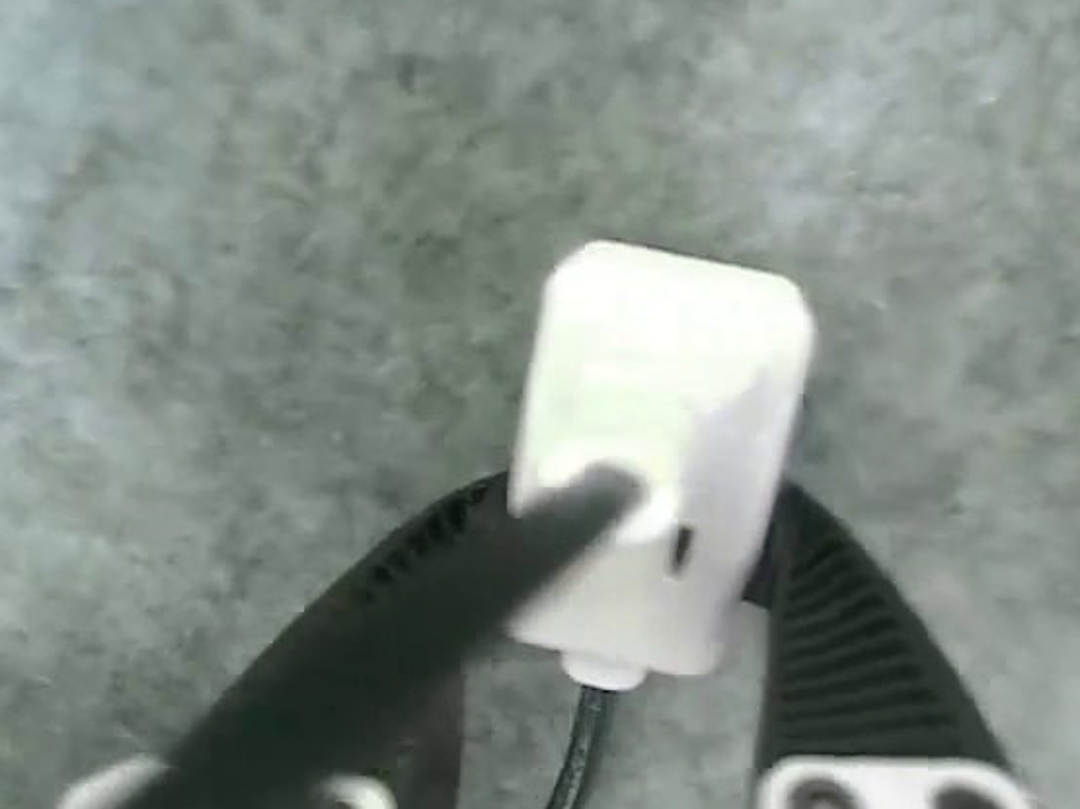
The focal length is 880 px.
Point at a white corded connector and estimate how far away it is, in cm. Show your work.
Pixel: (669, 363)
Endpoints: (518, 447), (772, 498)
Span in pixels = √((772 − 518)² + (498 − 447)²) = 259 px
Real span ≈ 3.1 cm
Distance from the camera = focal length × real span / span in pixels = 880 × 3.1 / 259 = 10.5 cm
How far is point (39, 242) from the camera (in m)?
0.129
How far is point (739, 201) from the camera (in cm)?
12.1
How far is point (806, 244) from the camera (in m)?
0.122
